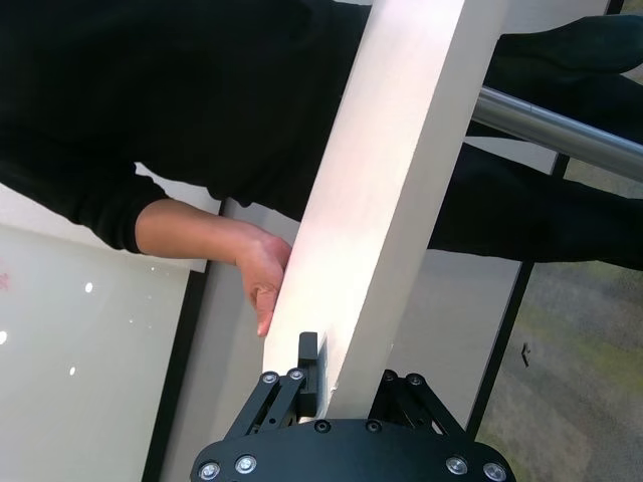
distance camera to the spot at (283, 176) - 56 centimetres
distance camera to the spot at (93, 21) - 42 centimetres
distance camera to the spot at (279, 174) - 55 centimetres
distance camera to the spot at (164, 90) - 46 centimetres
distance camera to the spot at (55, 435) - 113 centimetres
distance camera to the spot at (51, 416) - 112 centimetres
